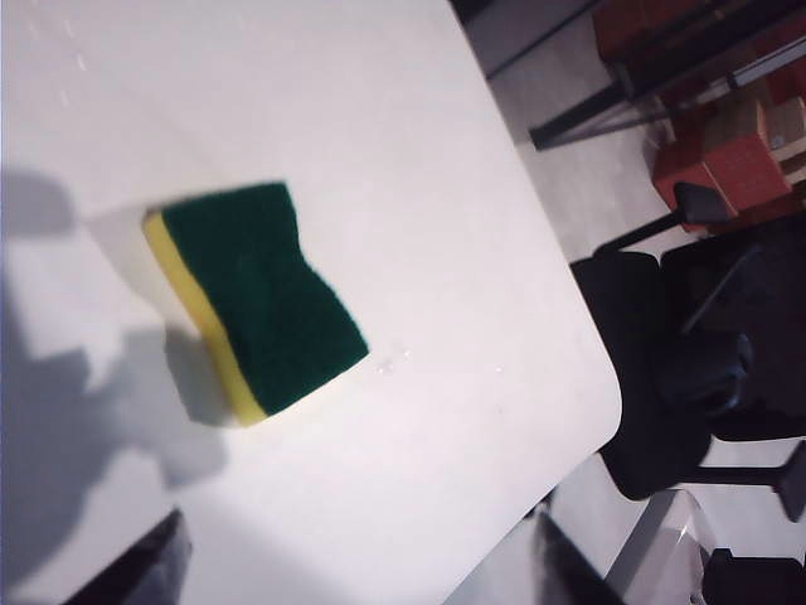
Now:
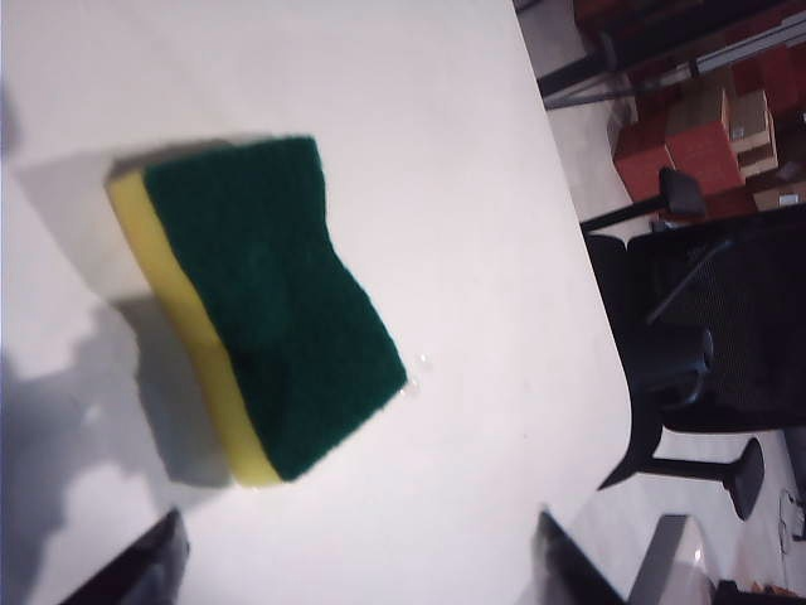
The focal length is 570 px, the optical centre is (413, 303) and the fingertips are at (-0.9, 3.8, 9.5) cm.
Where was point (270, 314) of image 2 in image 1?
[255, 303]
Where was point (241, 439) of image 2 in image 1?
[237, 388]
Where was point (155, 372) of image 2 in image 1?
[178, 345]
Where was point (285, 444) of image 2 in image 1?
[266, 388]
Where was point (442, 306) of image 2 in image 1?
[413, 305]
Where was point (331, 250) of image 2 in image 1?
[301, 258]
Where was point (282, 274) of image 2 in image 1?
[263, 275]
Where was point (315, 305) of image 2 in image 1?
[289, 297]
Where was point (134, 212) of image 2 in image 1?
[159, 240]
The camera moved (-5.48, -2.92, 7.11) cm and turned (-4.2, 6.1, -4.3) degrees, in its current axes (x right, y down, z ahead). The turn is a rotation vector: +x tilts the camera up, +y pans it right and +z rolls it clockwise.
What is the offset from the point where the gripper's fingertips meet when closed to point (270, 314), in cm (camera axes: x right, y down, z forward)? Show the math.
Same point in image 1: (255, 303)
Lens distortion: small
Corrected for the turn = (255, 303) rotated by (4.2, -6.1, 4.3) degrees = (189, 246)
Disparity in x = 189 − 270 = -81 px
Pixels from centre = 189 − 413 = -224 px
Depth = (focal length × move right − pixels from centre × move ahead) / disparity = (570 × (-5.48) − (-224) × 7.11) / (-81) = (-3123.6 − (-1592.64)) / (-81) = -1530.96 / (-81) = 18.9 cm
Right of the camera = (x − centre x) × depth / focal length = (270 − 413) × 18.9 / 570 = -4.7 cm
Down from the camera = (y − centre y) × depth / focal length = (314 − 303) × 18.9 / 570 = 0.4 cm
From the fingertips = (right, down, depth) − fingertips = (-4.7, 0.4, 18.9) − (-0.9, 3.8, 9.5) = (-3.8, -3.4, 9.4) cm
Between the fingers? no
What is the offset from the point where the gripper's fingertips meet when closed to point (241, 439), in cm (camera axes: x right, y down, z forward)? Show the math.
Same point in image 1: (237, 388)
Lens distortion: small
Corrected for the turn = (237, 388) rotated by (4.2, -6.1, 4.3) degrees = (165, 332)
Disparity in y = 332 − 439 = -107 px
Pixels from centre = 332 − 303 = 29 px
Depth = (focal length × move down − pixels from centre × move ahead) / disparity = (570 × (-2.92) − 29 × 7.11) / (-107) = (-1664.4 − 206.19) / (-107) = -1870.59 / (-107) = 17.5 cm
Right of the camera = (x − centre x) × depth / focal length = (241 − 413) × 17.5 / 570 = -5.3 cm
Down from the camera = (y − centre y) × depth / focal length = (439 − 303) × 17.5 / 570 = 4.2 cm
From the fingertips = (right, down, depth) − fingertips = (-5.3, 4.2, 17.5) − (-0.9, 3.8, 9.5) = (-4.4, 0.4, 8.0) cm
Between the fingers? no
